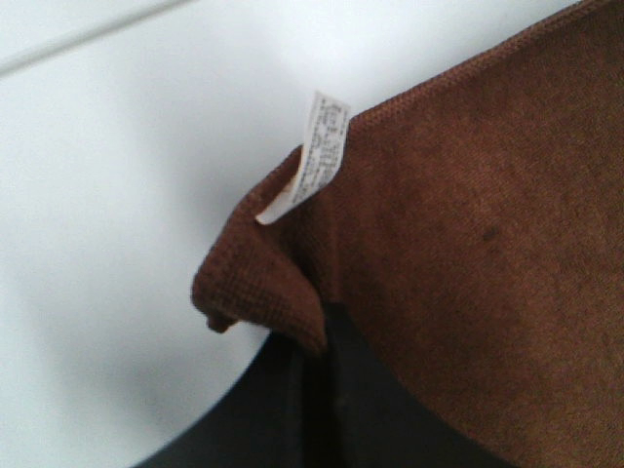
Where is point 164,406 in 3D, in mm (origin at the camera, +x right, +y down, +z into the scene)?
(-51, 68, 170)

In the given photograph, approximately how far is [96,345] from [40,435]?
34 mm

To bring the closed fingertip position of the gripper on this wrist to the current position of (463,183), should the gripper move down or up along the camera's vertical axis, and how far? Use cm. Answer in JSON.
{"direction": "up", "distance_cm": 4.2}

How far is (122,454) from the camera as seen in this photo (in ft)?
0.55

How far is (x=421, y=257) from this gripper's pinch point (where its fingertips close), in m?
0.06

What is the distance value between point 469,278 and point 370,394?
102 millimetres

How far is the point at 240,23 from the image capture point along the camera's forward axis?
0.591ft

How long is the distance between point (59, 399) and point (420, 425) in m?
0.14

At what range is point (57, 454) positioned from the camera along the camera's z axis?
0.539 feet

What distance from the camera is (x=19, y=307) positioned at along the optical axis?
6.55 inches

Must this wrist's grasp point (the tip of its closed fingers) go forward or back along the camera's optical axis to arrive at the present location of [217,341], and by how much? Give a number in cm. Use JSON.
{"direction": "forward", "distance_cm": 5.3}

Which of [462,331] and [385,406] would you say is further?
[462,331]

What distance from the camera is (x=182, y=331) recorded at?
6.77 inches

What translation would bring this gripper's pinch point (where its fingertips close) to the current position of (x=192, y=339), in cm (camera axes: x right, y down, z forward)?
(-4.2, 1.4, 5.2)

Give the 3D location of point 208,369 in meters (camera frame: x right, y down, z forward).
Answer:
(-0.037, 0.056, 0.173)

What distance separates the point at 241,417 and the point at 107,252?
117 mm

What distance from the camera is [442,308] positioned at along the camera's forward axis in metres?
0.17

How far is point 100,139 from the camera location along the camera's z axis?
17.1 centimetres

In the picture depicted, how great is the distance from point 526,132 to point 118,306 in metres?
0.16

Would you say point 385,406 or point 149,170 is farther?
point 149,170

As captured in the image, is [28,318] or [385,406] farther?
[28,318]

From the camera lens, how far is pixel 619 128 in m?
0.18

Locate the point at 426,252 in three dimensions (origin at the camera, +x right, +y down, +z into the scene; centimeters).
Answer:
(4.1, 1.4, 16.9)

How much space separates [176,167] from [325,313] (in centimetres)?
9.1

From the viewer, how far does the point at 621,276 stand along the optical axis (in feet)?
0.58
